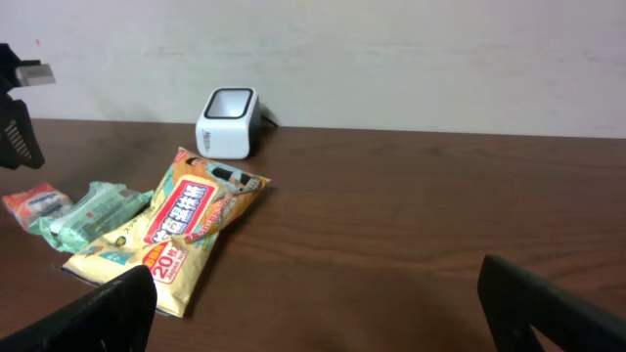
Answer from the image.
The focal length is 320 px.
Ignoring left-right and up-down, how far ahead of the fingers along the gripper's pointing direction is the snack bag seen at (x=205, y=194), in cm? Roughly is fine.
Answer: 23 centimetres
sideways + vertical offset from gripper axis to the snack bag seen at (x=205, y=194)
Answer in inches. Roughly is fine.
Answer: 4 inches left, 4 inches down
